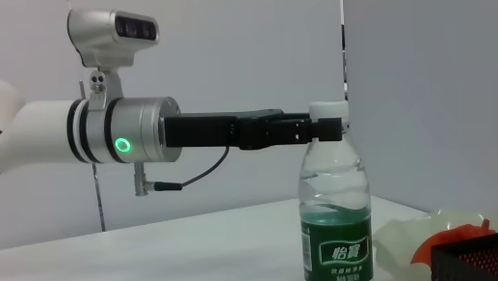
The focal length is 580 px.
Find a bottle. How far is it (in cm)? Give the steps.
Location: (333, 187)
Edges: (300, 212), (370, 208)
Span in the image = √((370 - 300)² + (212 - 208)²) = 70 px
Real span ≈ 5.7 cm
Depth = focal length × real span / span in the image = 580 × 5.7 / 70 = 47.2 cm
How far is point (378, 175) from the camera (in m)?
0.904
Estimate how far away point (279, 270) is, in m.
0.628
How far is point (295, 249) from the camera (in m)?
0.695
